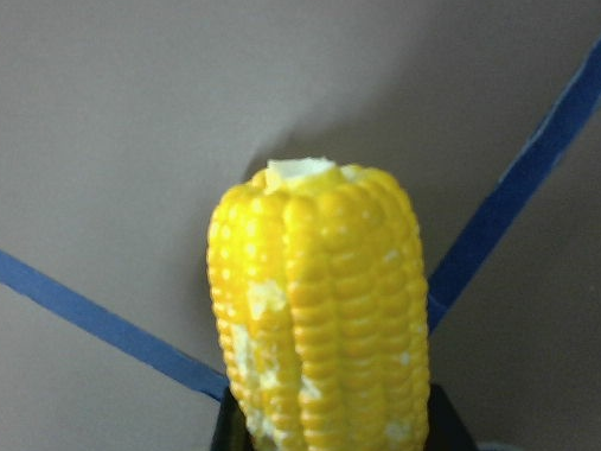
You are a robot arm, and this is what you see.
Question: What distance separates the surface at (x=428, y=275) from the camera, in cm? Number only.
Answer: 15.7

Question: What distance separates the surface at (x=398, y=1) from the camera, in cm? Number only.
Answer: 13.9

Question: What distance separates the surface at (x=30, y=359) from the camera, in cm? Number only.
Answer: 17.4

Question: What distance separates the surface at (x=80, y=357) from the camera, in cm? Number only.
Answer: 17.3

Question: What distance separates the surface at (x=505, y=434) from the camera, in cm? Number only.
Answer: 16.9

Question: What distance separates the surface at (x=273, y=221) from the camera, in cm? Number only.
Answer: 11.2

